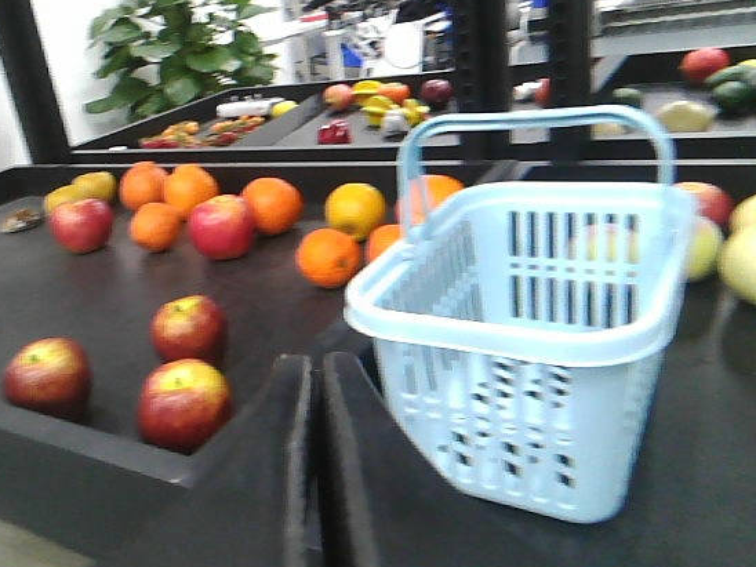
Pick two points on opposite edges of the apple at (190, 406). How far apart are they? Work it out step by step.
Real size ≈ 7.2 cm
Edges: (138, 406), (231, 406)
Size in the image = 231 - 138 = 93 px
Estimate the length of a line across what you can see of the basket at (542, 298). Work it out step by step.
Real size ≈ 20.6 cm
Edges: (384, 251), (671, 337)
Size in the image = √((671 - 384)² + (337 - 251)²) = 300 px
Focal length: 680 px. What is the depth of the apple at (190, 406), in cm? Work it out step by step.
Depth = focal length · real size / size in the image = 680 · 7.2 / 93 = 52.6 cm
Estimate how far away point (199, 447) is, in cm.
53.4
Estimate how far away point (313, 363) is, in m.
0.545
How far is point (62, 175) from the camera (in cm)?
151.1
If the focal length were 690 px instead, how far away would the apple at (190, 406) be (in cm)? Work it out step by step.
Depth = focal length · real size / size in the image = 690 · 7.2 / 93 = 53.4 cm
